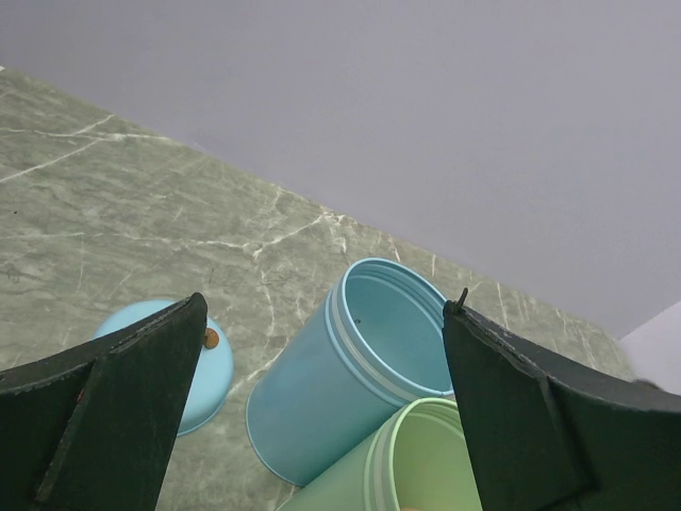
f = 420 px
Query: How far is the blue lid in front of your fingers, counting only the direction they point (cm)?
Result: 4.6
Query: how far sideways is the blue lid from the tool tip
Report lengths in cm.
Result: left: 9.3
